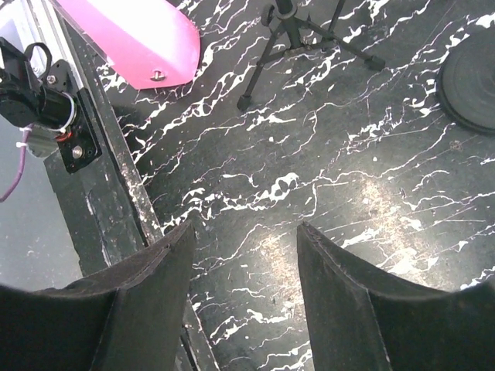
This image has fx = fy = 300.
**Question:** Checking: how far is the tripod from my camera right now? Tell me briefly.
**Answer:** Measured from the camera, the tripod is 317 mm away.

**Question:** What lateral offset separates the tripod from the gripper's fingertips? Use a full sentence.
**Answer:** With respect to the gripper tips, the lateral displacement of the tripod is 47 mm right.

